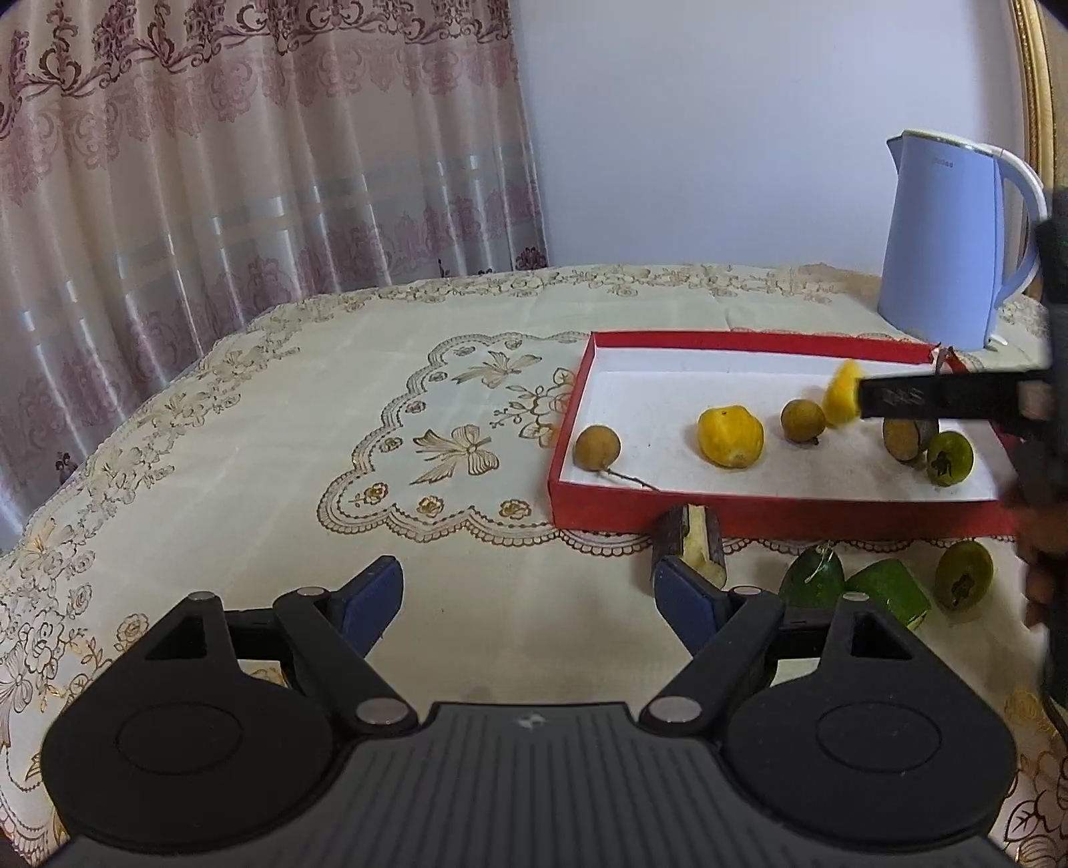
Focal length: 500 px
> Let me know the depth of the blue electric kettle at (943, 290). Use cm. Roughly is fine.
37
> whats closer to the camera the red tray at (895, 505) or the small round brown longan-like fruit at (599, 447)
red tray
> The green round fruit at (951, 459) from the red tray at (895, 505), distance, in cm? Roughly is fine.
8
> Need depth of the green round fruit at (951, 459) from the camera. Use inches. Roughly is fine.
9
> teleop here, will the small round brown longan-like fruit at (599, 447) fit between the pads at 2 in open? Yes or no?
Yes.
